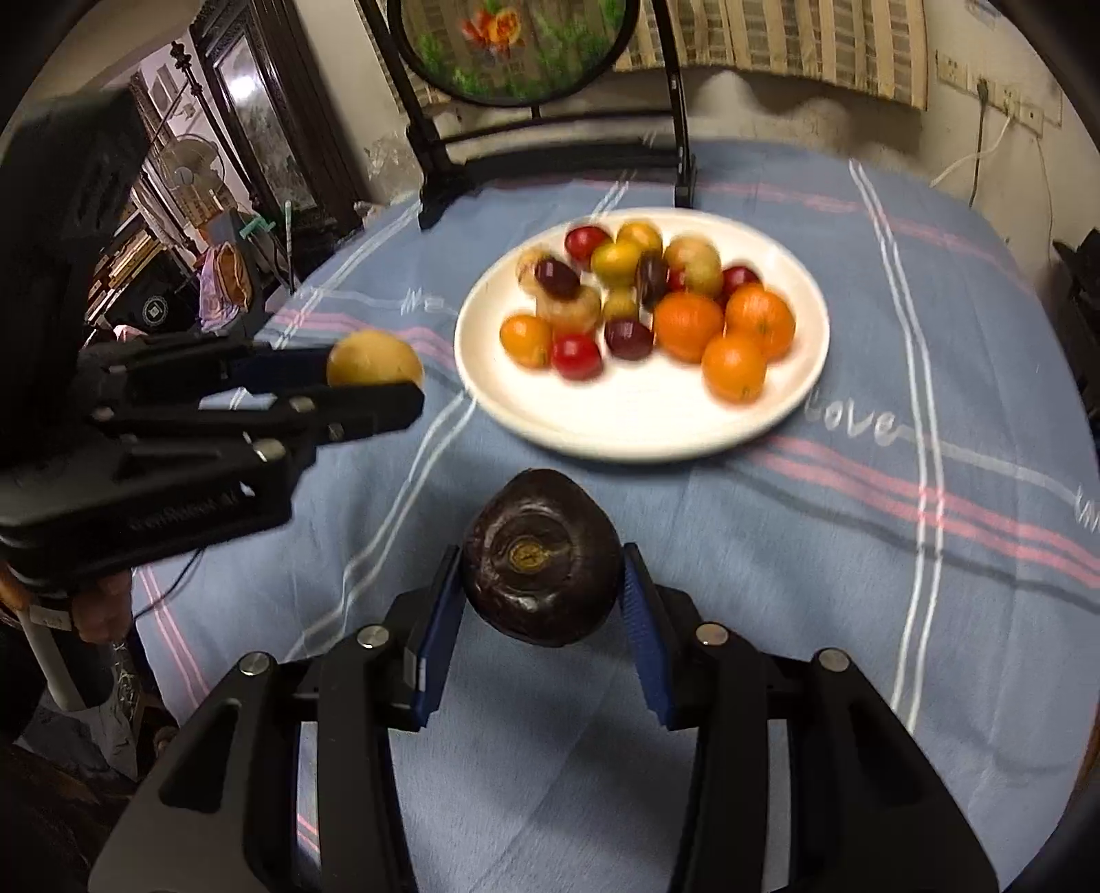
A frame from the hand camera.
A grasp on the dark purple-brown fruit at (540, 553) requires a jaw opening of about 45 millimeters.
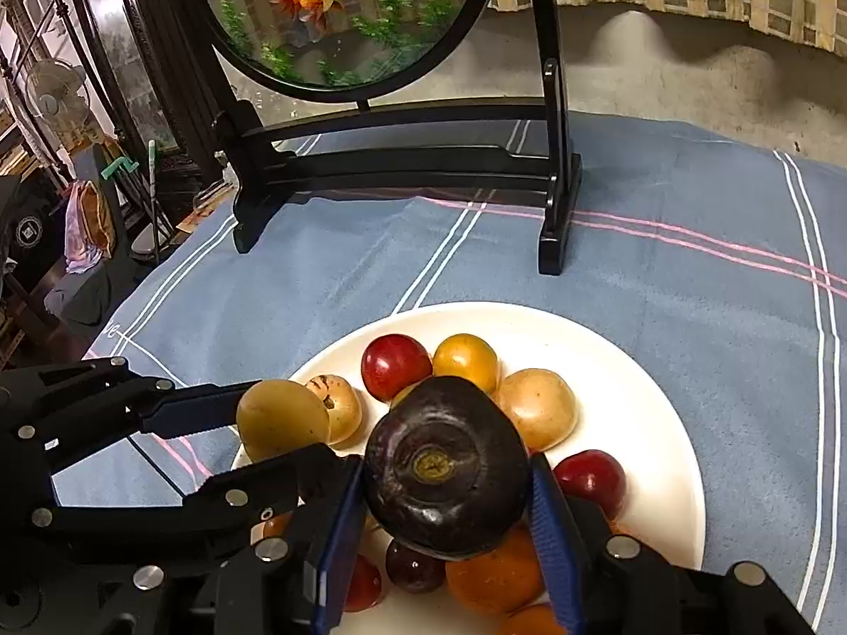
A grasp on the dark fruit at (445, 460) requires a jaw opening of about 42 millimeters.
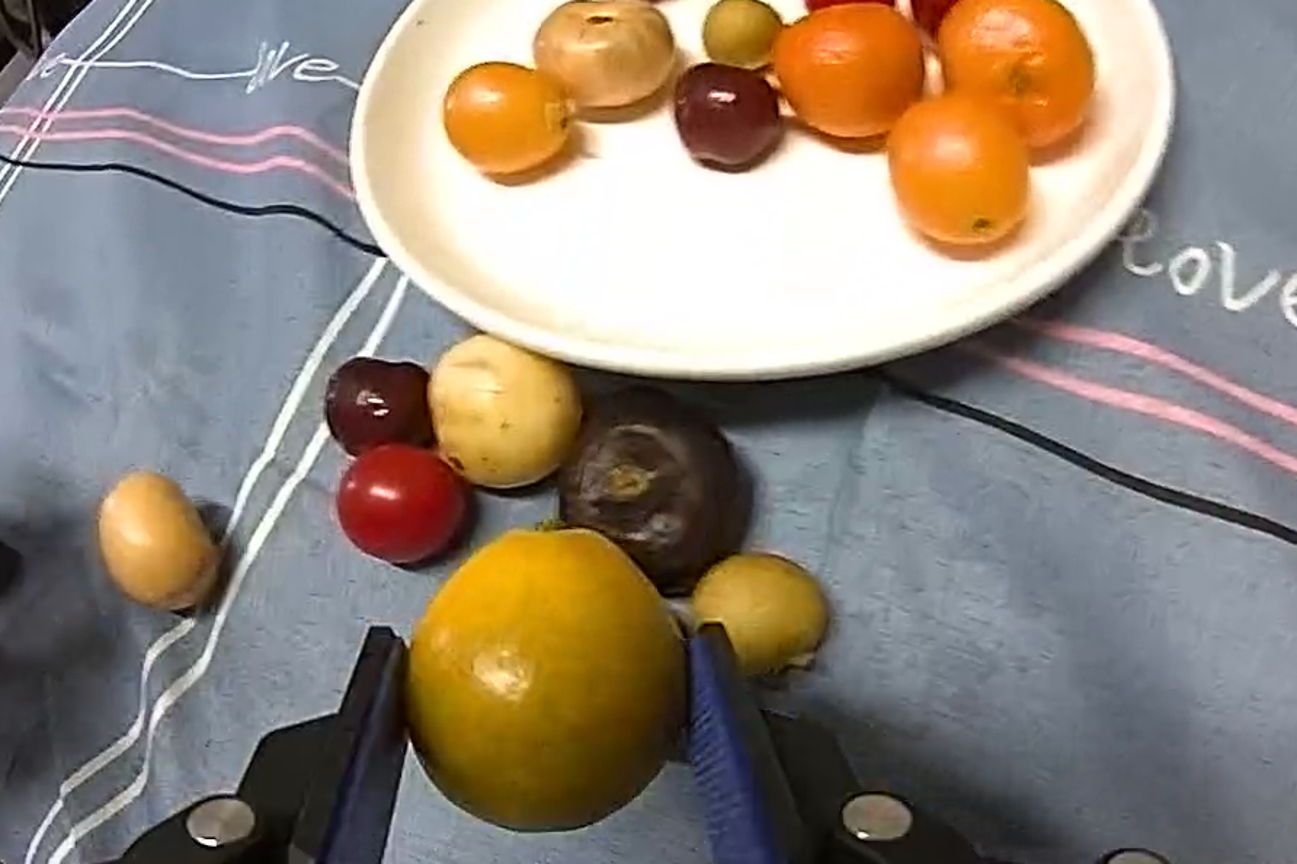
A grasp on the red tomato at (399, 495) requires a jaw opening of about 32 millimeters.
